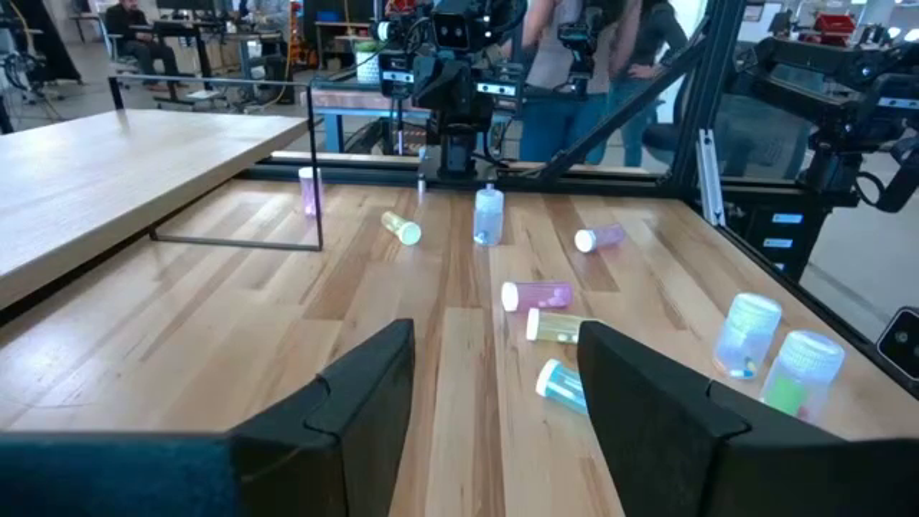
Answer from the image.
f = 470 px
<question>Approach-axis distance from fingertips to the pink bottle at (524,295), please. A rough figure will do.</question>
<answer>29 cm</answer>
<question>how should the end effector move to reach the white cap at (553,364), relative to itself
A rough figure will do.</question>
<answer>5 cm to the right; 12 cm down; 19 cm forward</answer>
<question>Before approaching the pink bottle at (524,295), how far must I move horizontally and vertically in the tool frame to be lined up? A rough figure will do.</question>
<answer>5 cm to the right; 12 cm down</answer>
